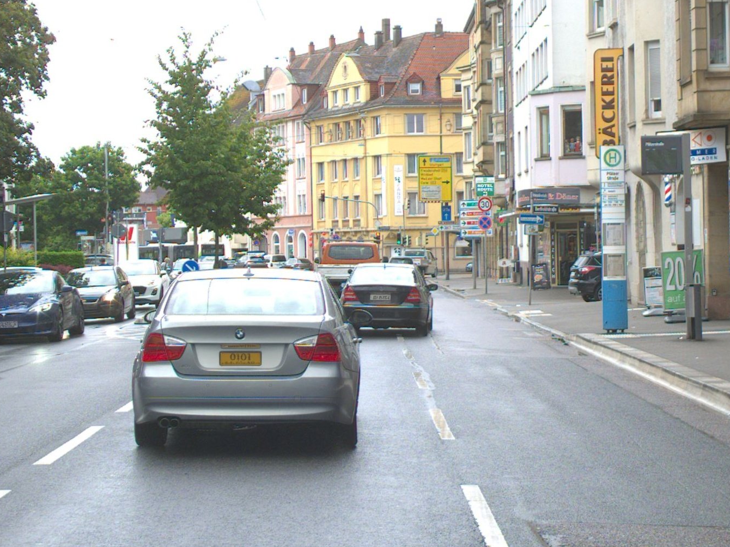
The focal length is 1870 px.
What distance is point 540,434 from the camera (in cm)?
1586

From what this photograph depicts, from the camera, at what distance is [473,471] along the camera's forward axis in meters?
13.0

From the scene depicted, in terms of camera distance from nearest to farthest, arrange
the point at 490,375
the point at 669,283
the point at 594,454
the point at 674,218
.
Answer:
the point at 594,454 → the point at 490,375 → the point at 669,283 → the point at 674,218

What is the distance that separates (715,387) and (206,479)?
10.1 m

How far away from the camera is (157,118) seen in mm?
45960

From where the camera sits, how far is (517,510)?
1152 cm

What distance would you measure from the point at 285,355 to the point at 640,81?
1538 inches

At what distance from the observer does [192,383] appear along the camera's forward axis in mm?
13364

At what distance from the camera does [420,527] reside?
1065 cm

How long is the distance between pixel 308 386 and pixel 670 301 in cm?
3072

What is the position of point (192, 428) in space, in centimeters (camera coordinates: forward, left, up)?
(1352, 125, -112)

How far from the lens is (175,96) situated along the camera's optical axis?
46.0m

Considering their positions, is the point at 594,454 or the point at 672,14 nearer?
the point at 594,454

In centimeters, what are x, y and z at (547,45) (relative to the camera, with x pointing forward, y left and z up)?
(7922, -775, 962)

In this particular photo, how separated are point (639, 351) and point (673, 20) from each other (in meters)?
18.4

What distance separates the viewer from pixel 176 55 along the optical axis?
4624 centimetres

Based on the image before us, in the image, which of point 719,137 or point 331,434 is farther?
point 719,137

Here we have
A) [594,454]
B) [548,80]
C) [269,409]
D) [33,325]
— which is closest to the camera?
[269,409]

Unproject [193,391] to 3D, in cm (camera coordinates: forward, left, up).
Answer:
(1335, 122, -84)

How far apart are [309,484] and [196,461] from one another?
1425 millimetres

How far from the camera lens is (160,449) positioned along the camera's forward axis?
13890 mm

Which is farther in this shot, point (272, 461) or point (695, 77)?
point (695, 77)

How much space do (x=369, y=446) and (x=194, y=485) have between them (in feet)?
7.24
